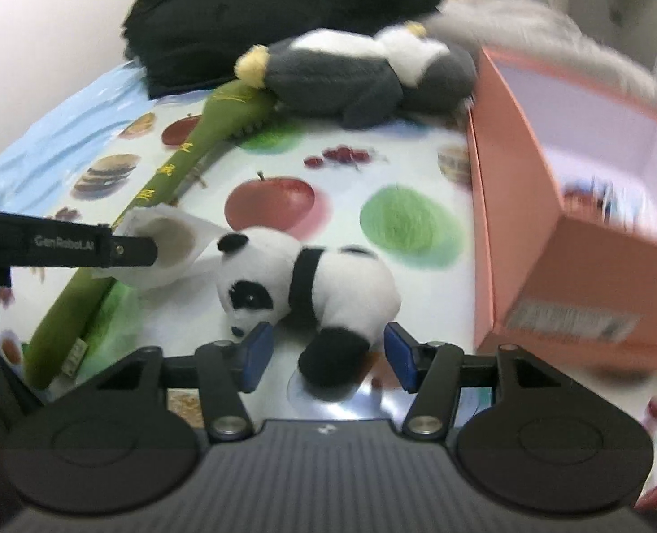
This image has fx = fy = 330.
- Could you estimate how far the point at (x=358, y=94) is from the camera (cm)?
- 36.2 cm
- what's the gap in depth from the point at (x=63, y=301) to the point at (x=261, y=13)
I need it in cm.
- 25.3 cm
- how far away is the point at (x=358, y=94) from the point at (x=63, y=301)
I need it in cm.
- 37.5 cm
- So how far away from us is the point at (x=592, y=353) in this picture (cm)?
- 16.3 cm
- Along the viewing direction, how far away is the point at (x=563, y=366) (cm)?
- 17.8 cm
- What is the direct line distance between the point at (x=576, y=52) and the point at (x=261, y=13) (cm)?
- 65.0 cm
